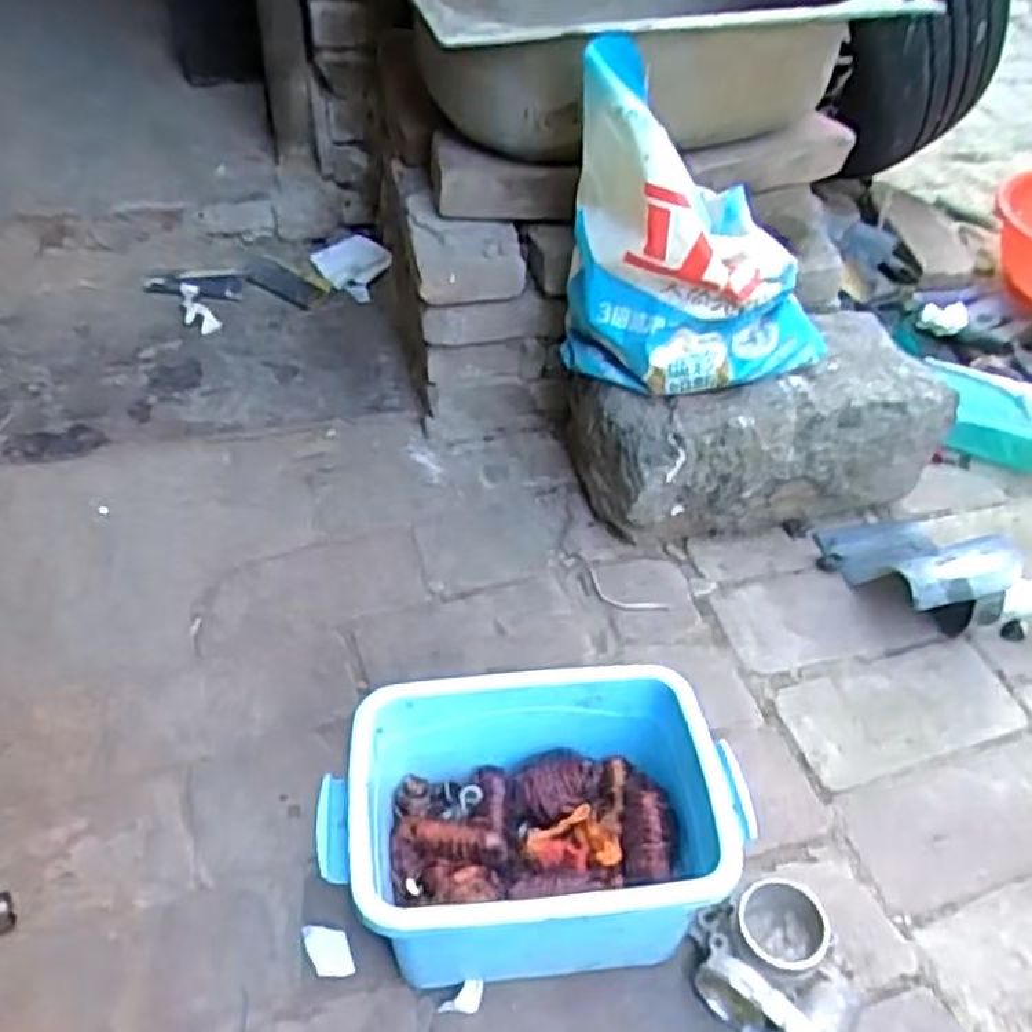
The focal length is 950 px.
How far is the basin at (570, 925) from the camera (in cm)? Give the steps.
Opposite edges: (315, 825), (758, 828)
Real span: about 33.3 cm
Span in the image = sqrt((758 - 315)^2 + (828 - 825)^2) = 443 px
Distance = focal length * real span / span in the image = 950 * 33.3 / 443 = 71.4 cm
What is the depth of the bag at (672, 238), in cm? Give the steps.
Opposite edges: (631, 38), (631, 390)
Real span: about 32.7 cm
Span in the image = 390 - 38 = 352 px
Distance = focal length * real span / span in the image = 950 * 32.7 / 352 = 88.3 cm
